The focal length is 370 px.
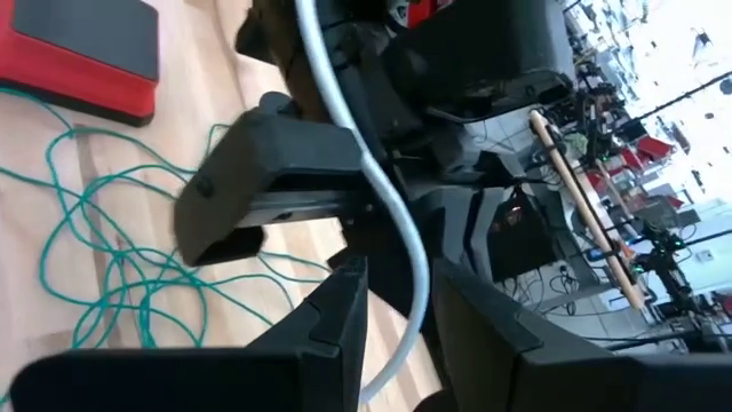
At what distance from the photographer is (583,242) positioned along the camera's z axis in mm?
2261

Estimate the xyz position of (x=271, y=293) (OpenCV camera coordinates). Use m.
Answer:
(-0.095, 0.084, 0.363)

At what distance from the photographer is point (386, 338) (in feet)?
1.48

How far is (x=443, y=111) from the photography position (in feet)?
0.47

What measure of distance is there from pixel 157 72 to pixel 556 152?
2228 millimetres

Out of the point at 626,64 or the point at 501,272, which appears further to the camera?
the point at 626,64

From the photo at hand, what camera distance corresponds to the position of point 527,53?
0.386 ft

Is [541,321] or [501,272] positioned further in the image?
[501,272]

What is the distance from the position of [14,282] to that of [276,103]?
291mm

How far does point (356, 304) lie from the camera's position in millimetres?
75

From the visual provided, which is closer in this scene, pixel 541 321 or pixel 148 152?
pixel 541 321

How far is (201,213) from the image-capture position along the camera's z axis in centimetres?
9.7

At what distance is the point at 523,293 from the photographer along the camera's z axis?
261.4 centimetres

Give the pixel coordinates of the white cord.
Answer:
[383,189]

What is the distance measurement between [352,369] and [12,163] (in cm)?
31.4

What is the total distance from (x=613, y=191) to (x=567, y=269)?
1.948 ft

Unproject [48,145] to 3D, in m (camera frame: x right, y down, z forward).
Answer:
(-0.242, -0.047, 0.277)

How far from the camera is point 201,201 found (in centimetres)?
9.6
